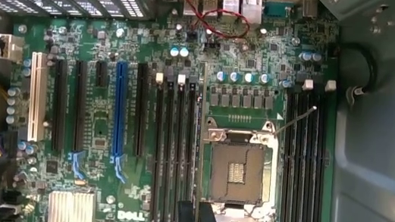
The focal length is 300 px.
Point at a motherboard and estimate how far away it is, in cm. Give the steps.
Position in the image: (96, 141)
Opposite edges: (17, 147), (334, 126)
Span in pixels = √((334 − 17)² + (147 − 126)²) = 318 px
Actual span ≈ 30.9 cm
Distance = focal length × actual span ÷ span in pixels = 300 × 30.9 ÷ 318 = 29.2 cm
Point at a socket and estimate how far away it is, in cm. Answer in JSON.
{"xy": [239, 167], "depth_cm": 28.8}
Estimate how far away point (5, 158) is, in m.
0.24
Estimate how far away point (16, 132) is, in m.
0.30
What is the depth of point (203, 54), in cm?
29.3
